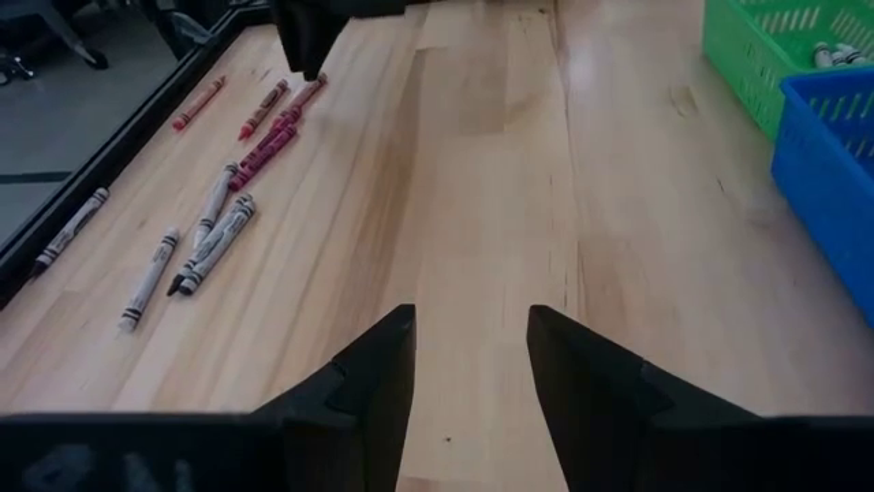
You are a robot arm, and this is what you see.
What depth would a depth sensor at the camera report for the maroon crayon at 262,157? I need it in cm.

35.9

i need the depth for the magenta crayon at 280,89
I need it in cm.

43.0

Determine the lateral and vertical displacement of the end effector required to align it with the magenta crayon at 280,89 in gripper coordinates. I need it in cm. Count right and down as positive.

(-16.7, -5.6)

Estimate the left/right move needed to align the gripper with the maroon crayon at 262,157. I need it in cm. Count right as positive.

-15.5

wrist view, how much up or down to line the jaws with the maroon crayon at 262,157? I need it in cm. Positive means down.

-0.3

